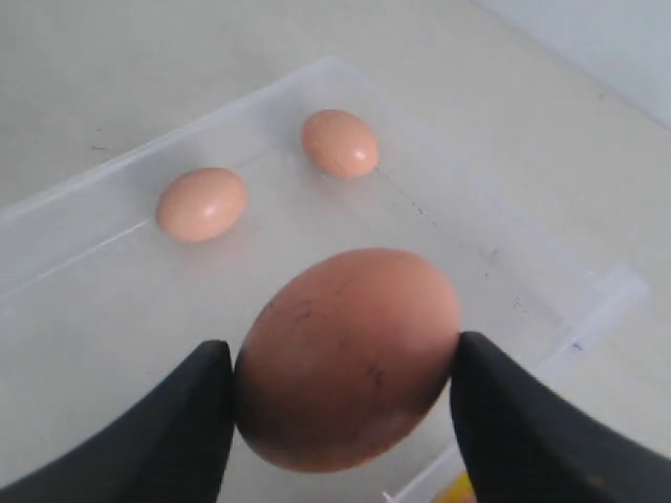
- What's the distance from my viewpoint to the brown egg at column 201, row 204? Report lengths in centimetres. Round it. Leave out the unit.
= 31
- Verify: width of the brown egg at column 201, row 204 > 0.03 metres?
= yep
